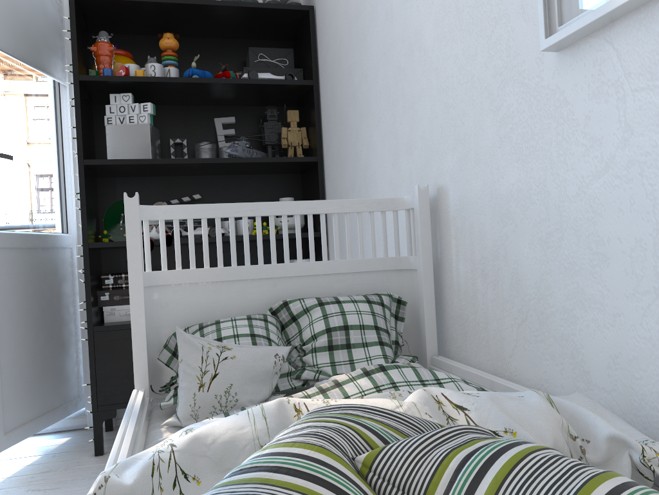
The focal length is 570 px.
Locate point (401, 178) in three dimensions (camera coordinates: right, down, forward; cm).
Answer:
(19, -20, 152)

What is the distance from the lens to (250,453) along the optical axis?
1.86 feet

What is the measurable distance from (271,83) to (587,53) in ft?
5.21

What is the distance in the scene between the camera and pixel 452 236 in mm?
1256

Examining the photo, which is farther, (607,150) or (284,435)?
(607,150)

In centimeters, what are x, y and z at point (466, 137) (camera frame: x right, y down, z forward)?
(28, -23, 117)

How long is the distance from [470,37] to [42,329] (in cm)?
193

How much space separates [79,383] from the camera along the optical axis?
97.5 inches

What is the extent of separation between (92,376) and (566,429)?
188 centimetres

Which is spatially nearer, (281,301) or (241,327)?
(241,327)

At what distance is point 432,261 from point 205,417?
2.12 ft

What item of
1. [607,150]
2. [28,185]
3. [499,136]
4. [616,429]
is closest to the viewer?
[616,429]

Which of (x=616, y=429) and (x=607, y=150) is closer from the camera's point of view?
(x=616, y=429)

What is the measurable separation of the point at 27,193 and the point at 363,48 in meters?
1.41

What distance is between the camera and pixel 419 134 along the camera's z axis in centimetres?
139

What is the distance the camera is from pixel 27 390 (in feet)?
6.97

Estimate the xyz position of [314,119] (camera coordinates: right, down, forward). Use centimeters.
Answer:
(-6, -53, 230)

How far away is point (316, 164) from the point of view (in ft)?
7.59

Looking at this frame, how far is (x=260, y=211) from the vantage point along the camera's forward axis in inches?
52.1

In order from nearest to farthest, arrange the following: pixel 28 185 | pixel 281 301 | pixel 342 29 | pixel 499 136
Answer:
pixel 499 136 → pixel 281 301 → pixel 342 29 → pixel 28 185

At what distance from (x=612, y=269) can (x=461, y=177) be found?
46 cm

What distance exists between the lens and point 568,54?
86 cm

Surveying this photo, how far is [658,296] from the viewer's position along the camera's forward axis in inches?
28.4
